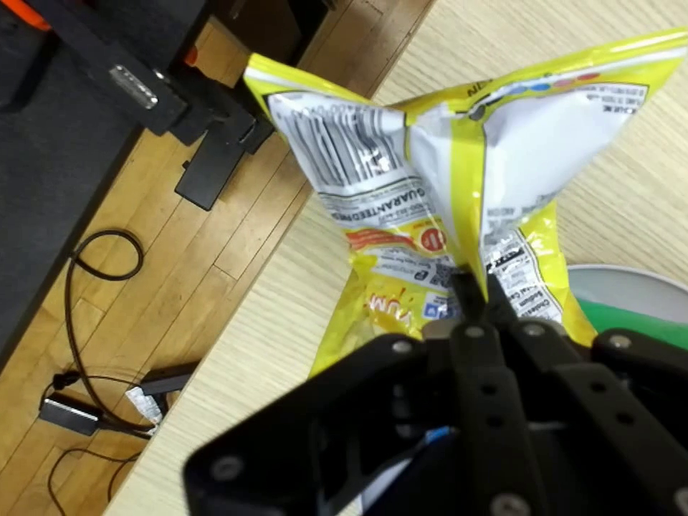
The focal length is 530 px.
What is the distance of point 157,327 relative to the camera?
1126mm

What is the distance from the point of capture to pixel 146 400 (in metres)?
1.15

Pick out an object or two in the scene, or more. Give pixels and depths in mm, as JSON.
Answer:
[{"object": "floor", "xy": [260, 230], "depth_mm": 1084}]

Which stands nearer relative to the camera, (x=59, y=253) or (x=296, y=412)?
(x=296, y=412)

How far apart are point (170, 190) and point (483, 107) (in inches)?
39.07

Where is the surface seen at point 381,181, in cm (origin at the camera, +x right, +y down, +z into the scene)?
(1.1, -2.3, 15.6)

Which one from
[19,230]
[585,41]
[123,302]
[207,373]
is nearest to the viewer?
[19,230]

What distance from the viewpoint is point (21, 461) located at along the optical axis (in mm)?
1222

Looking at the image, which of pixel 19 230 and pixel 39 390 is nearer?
pixel 19 230

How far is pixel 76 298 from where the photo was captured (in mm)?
1115

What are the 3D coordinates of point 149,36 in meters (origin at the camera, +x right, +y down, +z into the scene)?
(-0.085, -0.097, 0.236)

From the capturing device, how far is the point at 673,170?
297 millimetres

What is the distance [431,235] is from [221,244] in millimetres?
967

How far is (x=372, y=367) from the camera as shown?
0.370 ft

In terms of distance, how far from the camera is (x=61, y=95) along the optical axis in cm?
23.5

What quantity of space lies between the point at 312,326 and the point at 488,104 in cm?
20.1

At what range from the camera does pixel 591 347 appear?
0.405ft

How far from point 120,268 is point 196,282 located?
15.1 cm
